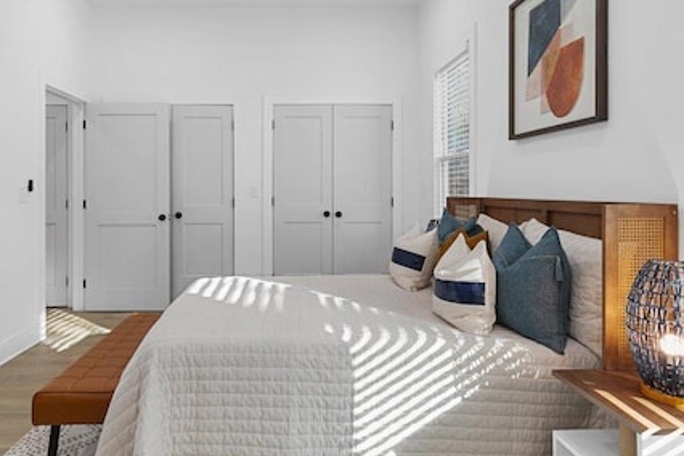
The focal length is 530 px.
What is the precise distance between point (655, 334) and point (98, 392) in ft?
5.79

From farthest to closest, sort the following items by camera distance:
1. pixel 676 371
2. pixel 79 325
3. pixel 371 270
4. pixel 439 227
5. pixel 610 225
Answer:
pixel 371 270, pixel 79 325, pixel 439 227, pixel 610 225, pixel 676 371

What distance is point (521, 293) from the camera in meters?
2.07

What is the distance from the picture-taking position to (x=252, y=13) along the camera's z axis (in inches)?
188

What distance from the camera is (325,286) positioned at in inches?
117

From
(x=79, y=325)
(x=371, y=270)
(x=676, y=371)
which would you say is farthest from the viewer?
(x=371, y=270)

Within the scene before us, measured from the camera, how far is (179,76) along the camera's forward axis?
15.6ft

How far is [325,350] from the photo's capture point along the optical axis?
1879 millimetres

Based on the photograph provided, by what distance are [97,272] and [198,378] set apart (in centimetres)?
336

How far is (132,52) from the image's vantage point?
4677 millimetres

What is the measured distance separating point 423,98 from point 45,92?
3.16m

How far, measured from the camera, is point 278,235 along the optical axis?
4.93m

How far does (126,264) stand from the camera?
4.71 metres

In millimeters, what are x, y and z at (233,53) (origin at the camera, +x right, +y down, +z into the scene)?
(-1016, -1629, 4782)

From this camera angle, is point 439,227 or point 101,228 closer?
point 439,227

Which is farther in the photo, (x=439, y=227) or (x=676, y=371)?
(x=439, y=227)

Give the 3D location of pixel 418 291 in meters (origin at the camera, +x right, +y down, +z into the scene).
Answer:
(0.40, 0.34, 2.94)

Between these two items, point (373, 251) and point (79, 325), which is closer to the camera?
point (79, 325)

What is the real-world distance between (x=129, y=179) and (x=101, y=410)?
323cm

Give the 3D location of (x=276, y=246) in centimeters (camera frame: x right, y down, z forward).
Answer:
(-62, 17, 494)

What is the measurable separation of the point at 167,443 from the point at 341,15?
4.13 m

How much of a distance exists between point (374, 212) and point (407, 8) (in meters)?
1.92

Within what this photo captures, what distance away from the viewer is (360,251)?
5021 millimetres
